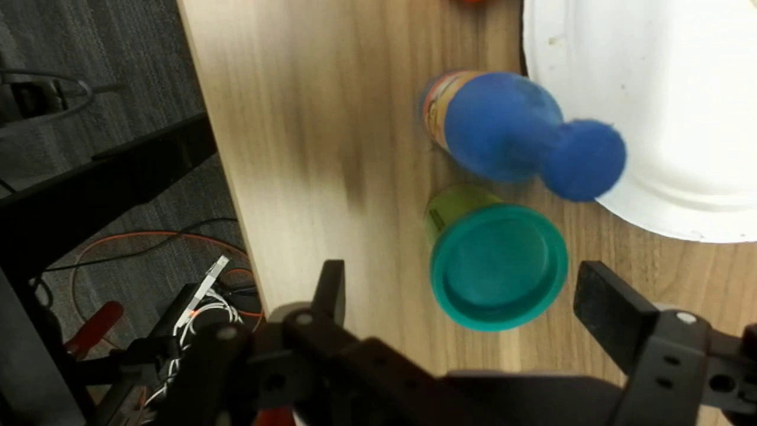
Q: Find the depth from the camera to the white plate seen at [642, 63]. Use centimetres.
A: 19.0
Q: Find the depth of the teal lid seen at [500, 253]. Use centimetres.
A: 16.2
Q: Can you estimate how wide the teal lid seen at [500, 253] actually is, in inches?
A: 2.0
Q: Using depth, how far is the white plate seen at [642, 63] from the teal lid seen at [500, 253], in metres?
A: 0.110
